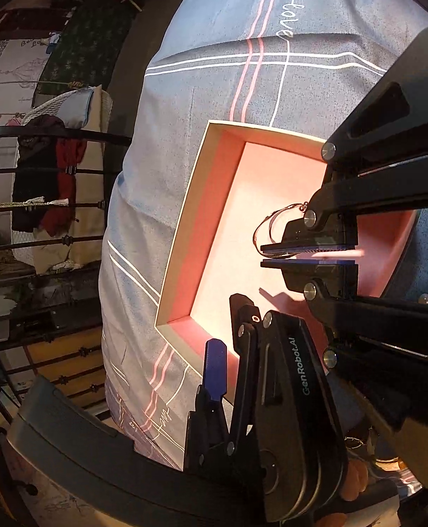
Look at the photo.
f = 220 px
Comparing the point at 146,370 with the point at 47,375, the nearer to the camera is the point at 146,370.
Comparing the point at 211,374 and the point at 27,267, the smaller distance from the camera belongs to the point at 211,374.
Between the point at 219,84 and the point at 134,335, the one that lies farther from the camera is the point at 134,335.
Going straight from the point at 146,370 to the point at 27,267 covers 158.9 cm.
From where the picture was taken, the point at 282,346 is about 7.3 cm away.
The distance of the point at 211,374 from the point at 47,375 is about 86.2 cm.
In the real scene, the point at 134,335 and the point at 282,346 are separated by 27.7 cm, point to point.
